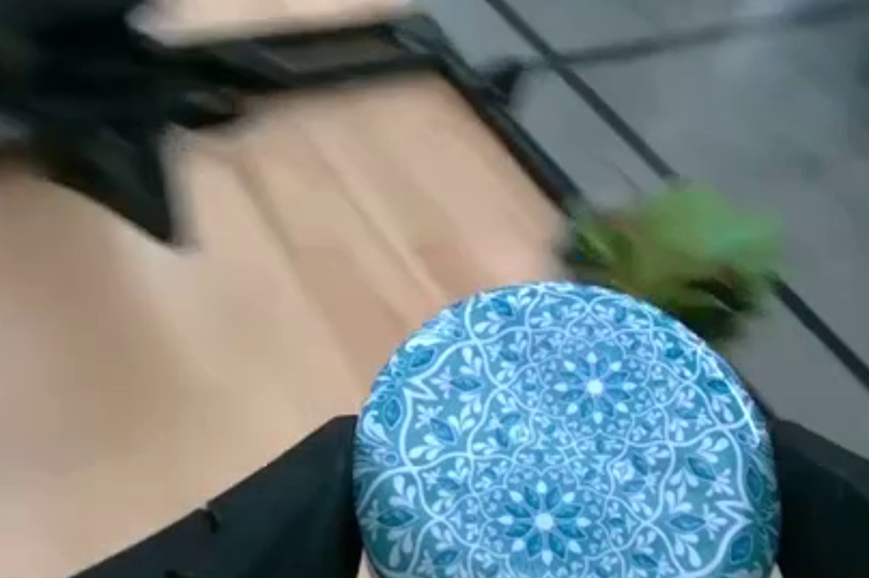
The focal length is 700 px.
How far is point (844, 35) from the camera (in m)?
3.107
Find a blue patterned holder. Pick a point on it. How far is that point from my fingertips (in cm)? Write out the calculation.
Where the fingertips would meet: pixel (573, 456), depth: about 10.9 cm
Blue patterned holder: pixel (560, 486), depth: about 9.2 cm
Forward = object depth - fingertip depth = 9.2 - 10.9 = -1.7 cm
Right of the fingertips: about -0.3 cm
Down from the fingertips: about 0.1 cm
Distance = sqrt(forward^2 + right^2 + down^2) = sqrt((-1.7)^2 + (-0.3)^2 + 0.1^2) = 1.7 cm
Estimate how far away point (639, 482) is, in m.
0.092
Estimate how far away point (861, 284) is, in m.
2.085
